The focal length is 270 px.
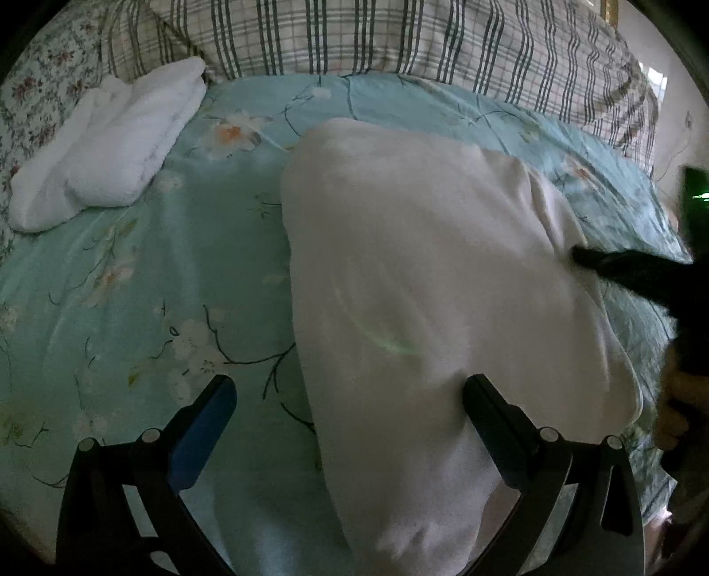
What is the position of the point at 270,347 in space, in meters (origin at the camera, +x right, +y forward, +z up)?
(-0.048, 0.162, -0.030)

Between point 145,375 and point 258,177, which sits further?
point 258,177

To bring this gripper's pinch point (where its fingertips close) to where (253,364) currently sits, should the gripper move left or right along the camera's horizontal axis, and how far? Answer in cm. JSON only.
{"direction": "left", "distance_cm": 5.7}

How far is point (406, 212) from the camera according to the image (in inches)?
5.49

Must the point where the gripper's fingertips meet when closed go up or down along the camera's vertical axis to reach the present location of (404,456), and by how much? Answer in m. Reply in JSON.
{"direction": "down", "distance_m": 0.026}

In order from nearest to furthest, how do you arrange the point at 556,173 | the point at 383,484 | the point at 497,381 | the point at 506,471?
the point at 506,471
the point at 383,484
the point at 497,381
the point at 556,173

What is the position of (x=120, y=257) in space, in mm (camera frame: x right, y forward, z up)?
(-217, 192, 38)

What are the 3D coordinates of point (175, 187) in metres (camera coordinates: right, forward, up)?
(-0.191, 0.241, 0.122)

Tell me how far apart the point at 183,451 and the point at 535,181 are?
0.993 feet

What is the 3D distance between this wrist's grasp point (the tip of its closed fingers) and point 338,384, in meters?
0.022

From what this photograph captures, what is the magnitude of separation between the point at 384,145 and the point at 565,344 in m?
0.177

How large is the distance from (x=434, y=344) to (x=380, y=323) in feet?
0.079

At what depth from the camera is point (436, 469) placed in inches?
3.45

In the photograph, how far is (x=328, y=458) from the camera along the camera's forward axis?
10.5 centimetres

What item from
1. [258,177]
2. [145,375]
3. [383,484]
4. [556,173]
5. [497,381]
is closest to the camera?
[383,484]

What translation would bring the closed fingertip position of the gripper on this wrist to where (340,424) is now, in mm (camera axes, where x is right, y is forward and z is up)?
(-3, -27, -17)

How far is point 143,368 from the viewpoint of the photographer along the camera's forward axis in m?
0.143

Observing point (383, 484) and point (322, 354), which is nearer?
point (383, 484)

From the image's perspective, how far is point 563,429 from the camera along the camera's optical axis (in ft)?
0.327

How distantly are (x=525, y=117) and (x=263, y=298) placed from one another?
1.822 feet

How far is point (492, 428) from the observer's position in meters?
0.082

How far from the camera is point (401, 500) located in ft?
0.270

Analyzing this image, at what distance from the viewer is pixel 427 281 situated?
12.3cm

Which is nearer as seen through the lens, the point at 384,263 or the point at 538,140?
the point at 384,263

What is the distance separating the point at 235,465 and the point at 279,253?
151 mm

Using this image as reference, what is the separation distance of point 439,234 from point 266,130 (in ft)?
0.952

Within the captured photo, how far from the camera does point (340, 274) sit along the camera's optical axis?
124 mm
